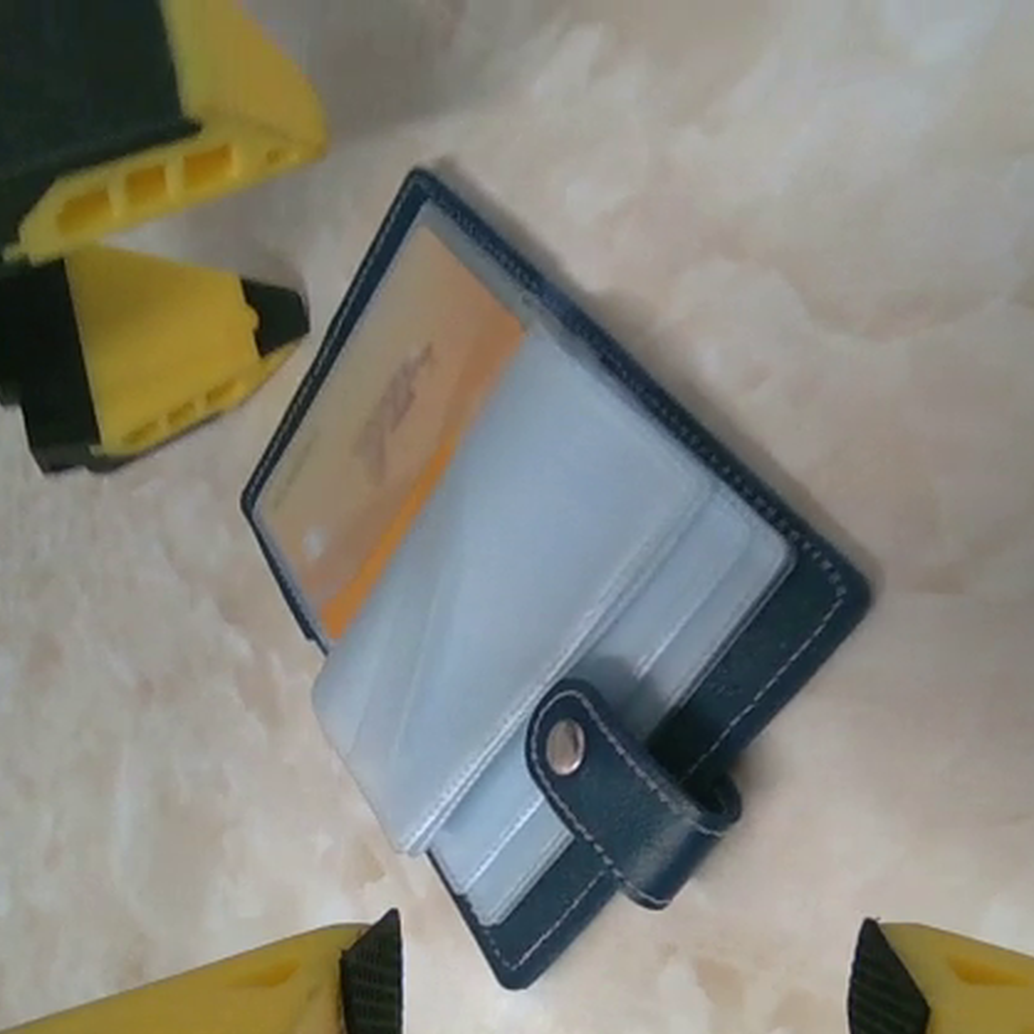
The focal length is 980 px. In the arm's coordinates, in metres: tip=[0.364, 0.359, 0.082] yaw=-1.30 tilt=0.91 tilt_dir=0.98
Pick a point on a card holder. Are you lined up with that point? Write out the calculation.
Card holder: at (570, 644)
Where the gripper would land if lowered straight down: (915, 906)
Error right in the image ≈ -0.055 m
Error up in the image ≈ 0.043 m
Image right, in the arm's axes = (cos(yaw), sin(yaw)) = (cos(-1.30), sin(-1.30)) = (0.267, -0.964)
Image up, in the arm's axes = (-sin(yaw), cos(yaw)) = (0.964, 0.267)
Move = error right * image right + error up * image up = -0.055 * (0.267, -0.964) + 0.043 * (0.964, 0.267) = (0.027, 0.065) m
Target = tip + move = (0.364, 0.359) + (0.027, 0.065) = (0.391, 0.424) m
Length of the move = sqrt(0.027^2 + 0.065^2) = 0.070 m
Lined up (within 0.02 m)? 0.070 >= 0.02, so no
